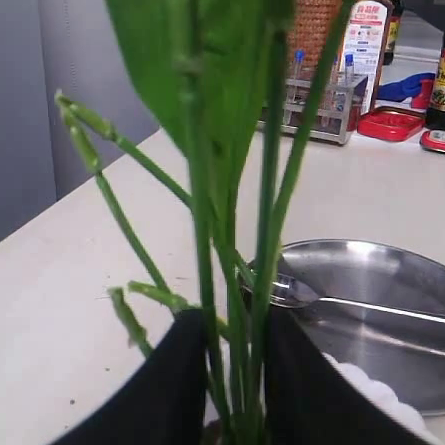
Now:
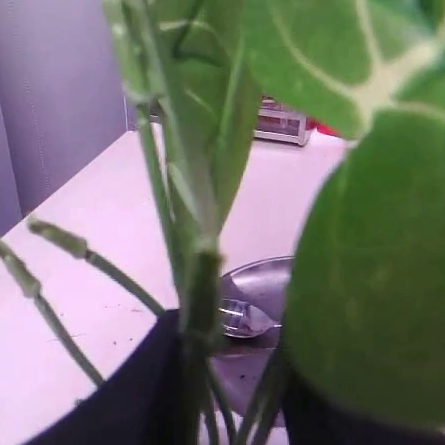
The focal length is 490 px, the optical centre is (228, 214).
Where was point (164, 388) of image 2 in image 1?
on the gripper
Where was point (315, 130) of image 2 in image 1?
[355, 131]
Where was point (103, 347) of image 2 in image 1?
[150, 309]
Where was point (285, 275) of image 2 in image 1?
[331, 256]
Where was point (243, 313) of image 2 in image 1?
[289, 286]
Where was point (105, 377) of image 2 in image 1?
[152, 334]
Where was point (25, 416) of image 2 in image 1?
[75, 363]
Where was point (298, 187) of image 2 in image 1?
[340, 182]
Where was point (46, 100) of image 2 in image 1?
[88, 94]
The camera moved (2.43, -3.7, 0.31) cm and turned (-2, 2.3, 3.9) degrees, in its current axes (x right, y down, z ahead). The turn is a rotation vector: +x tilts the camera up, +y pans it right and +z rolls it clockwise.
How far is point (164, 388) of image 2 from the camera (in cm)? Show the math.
Match in image 1: it moves with the camera, so can't triangulate
Depth ≈ 8.5 cm
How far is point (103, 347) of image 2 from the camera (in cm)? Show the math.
Match in image 1: (150, 309)
Lens distortion: small
Without the rotation = (150, 309) rotated by (2, -2.3, -3.9) degrees = (136, 298)
Parallax in y = 298 − 347 = -49 px
Pixels from centre = 298 − 214 = 84 px
Depth = (focal length × move down − pixels from centre × move ahead) ÷ parallax = (490 × (-3.7) − 84 × 0.31) ÷ (-49) = (-1813 − 26.04) ÷ (-49) = -1839.04 ÷ (-49) = 37.5 cm
